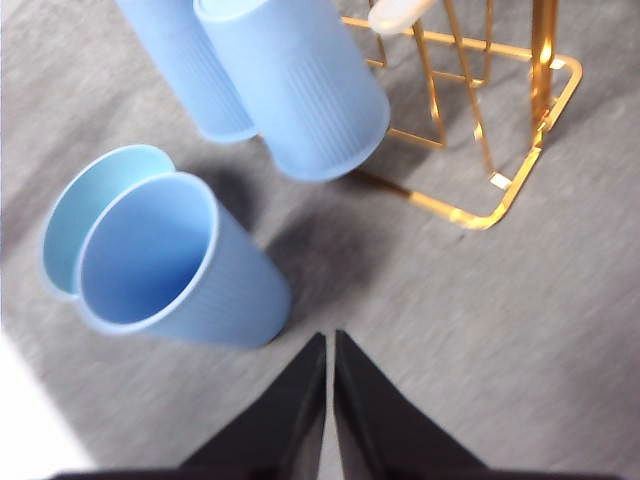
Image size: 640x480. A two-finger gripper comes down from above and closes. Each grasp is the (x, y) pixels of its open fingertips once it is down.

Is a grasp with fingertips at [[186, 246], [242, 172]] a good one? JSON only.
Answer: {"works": true}

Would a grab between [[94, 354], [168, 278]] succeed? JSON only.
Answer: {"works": true}

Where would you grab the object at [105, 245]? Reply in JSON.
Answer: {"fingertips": [[184, 359], [247, 199]]}

